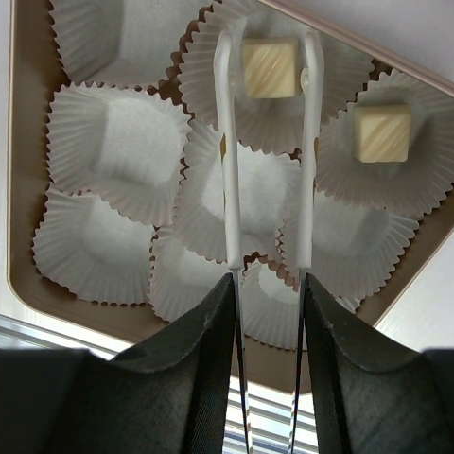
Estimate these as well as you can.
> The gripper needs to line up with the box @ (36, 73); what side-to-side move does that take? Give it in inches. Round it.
left: 4 in
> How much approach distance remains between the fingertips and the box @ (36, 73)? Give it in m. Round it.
0.07 m
